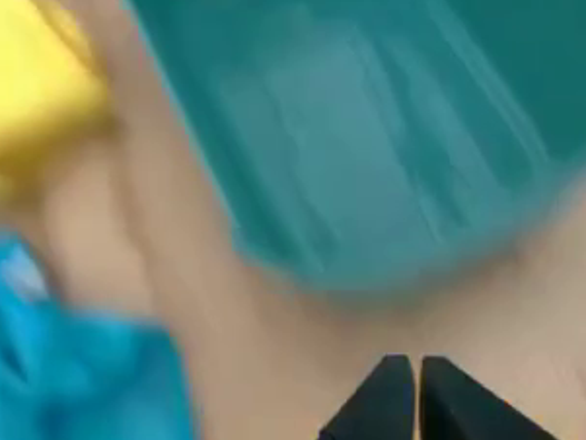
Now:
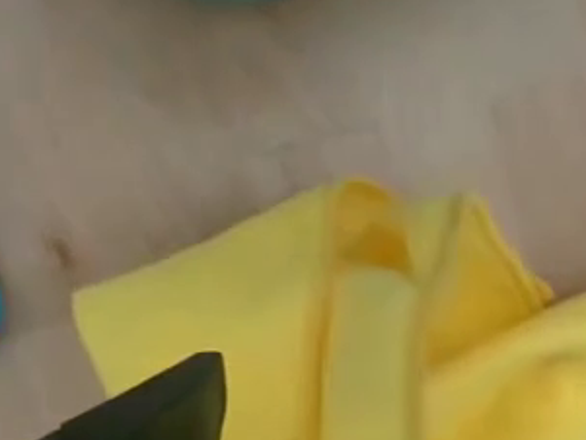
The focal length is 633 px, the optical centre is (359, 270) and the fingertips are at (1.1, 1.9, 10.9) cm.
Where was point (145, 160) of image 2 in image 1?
[315, 413]
